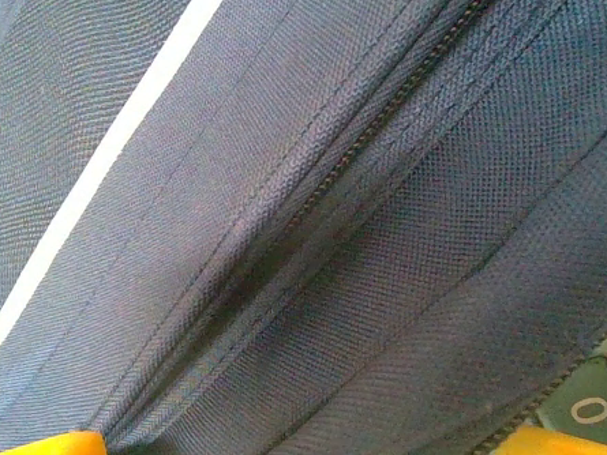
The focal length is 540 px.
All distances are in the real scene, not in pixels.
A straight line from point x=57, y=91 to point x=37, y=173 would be 0.026 meters long.
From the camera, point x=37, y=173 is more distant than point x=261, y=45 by 0.054 meters.
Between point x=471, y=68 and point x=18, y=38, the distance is 0.166 meters.
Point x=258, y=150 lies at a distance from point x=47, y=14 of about 0.119 meters.
